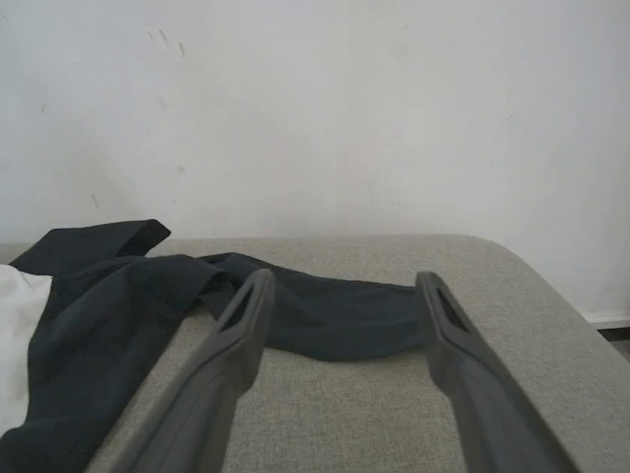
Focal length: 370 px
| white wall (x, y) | (349,100) |
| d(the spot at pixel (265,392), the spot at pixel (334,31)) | 0.38 meters |
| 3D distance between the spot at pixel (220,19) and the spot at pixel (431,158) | 0.31 meters |
